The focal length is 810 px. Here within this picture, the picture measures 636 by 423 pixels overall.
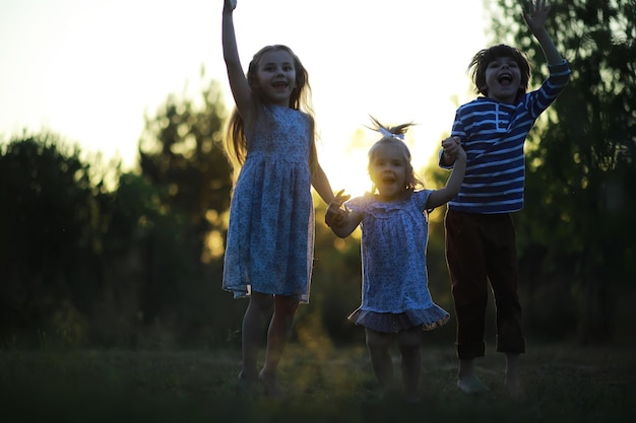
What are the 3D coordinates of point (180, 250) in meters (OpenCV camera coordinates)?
(-2.74, 0.77, 16.17)

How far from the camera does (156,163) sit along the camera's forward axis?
2720cm

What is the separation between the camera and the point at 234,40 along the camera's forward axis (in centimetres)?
455

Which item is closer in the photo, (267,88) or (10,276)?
(267,88)

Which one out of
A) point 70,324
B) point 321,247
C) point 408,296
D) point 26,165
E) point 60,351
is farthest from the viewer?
point 321,247

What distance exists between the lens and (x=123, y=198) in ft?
45.3

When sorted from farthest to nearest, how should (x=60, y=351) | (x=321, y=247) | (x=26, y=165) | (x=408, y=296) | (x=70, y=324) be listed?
(x=321, y=247) → (x=26, y=165) → (x=70, y=324) → (x=60, y=351) → (x=408, y=296)

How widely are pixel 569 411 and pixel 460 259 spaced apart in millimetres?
1580

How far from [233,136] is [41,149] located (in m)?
8.14

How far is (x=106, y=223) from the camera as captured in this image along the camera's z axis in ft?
43.7

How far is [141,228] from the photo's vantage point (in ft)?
49.2

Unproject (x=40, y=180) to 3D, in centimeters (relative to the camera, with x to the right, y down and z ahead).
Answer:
(-412, -47, 1206)

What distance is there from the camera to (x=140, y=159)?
90.1ft

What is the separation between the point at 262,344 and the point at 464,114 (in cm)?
763

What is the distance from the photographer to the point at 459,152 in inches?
179

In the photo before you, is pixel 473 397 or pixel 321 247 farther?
pixel 321 247

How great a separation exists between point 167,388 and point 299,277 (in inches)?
37.3

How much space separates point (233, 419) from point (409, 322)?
1.66 m

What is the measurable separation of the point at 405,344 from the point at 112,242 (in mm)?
9823

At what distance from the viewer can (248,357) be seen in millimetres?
4418

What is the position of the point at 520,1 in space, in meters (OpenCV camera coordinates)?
(2.32, -2.41, 9.32)

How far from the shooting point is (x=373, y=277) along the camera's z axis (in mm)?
4453

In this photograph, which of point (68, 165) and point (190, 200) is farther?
point (190, 200)
